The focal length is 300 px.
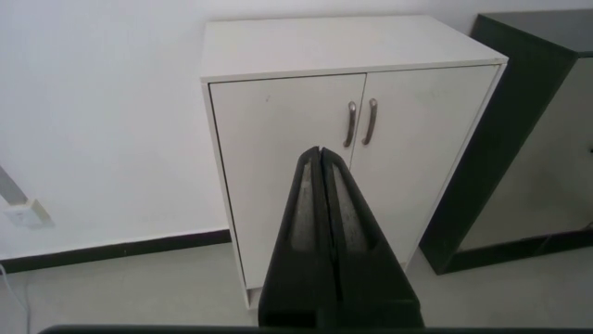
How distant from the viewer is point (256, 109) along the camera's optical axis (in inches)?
18.24

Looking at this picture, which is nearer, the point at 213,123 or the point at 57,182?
the point at 213,123

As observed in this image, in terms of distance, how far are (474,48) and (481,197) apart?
1.381 feet

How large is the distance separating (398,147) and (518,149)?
0.313m

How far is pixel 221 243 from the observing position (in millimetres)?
1101

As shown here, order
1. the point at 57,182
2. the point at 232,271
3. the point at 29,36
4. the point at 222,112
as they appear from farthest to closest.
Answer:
the point at 232,271 > the point at 57,182 > the point at 29,36 > the point at 222,112

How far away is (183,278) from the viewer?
1.011m

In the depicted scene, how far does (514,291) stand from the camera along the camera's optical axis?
1.049 metres

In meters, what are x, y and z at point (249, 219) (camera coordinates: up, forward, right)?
(-0.102, 0.629, -0.096)

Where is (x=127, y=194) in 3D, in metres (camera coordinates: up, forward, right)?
(-0.072, 0.888, -0.496)

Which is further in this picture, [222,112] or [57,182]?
[57,182]

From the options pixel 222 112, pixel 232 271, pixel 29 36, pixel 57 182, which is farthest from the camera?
pixel 232 271

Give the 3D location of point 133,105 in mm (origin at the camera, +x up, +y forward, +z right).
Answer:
(154, 721, -387)

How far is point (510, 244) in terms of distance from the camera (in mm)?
1056

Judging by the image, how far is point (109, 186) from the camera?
2.816ft

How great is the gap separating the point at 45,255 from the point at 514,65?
4.661 feet

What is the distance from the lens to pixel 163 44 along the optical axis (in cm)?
64.9

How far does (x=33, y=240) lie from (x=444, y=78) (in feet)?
3.954

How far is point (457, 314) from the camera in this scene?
0.987 meters

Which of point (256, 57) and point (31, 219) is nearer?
point (256, 57)

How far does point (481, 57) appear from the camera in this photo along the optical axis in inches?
20.25

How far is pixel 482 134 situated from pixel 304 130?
528mm

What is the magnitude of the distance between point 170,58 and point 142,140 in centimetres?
23.7
